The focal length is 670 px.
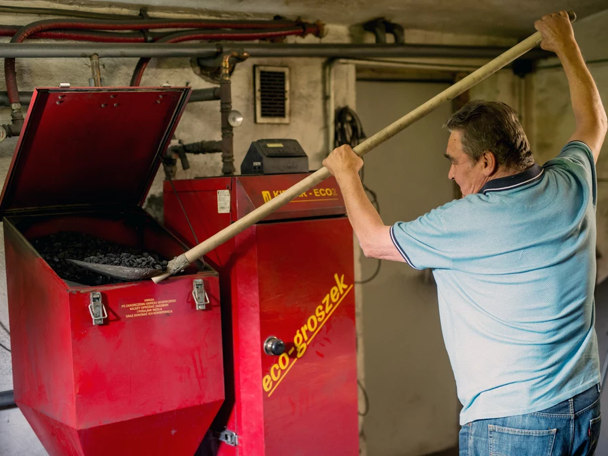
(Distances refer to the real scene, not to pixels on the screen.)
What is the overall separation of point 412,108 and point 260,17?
1139mm

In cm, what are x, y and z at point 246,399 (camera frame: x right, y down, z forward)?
(-20, 60, 233)

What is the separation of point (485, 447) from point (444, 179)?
8.59 ft

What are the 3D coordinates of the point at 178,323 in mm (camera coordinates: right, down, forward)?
(-409, 310, 2168)

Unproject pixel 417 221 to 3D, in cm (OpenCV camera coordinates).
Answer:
(28, -1, 162)

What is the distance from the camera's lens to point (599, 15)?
142 inches

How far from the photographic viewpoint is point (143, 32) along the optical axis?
8.88 feet

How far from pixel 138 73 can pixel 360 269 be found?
1.62 meters

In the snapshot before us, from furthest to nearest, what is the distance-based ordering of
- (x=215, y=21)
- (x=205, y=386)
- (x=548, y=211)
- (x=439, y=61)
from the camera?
(x=439, y=61) > (x=215, y=21) > (x=205, y=386) > (x=548, y=211)

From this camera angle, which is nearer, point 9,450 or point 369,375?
point 9,450

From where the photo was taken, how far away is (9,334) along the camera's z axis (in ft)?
8.40

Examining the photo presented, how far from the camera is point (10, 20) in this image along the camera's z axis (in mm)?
2524

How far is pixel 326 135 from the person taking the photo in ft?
11.1

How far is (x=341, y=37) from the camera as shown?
3401 mm

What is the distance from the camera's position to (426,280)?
3.94 m

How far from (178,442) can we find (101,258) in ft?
2.20

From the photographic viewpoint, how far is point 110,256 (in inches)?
88.4

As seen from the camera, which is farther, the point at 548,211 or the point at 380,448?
the point at 380,448

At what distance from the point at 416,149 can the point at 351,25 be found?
86cm

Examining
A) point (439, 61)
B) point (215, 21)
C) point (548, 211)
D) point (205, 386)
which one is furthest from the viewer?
point (439, 61)

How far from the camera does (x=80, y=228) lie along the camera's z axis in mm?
2515

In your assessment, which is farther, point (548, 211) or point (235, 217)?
point (235, 217)

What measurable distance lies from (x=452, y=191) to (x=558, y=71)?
0.92 metres
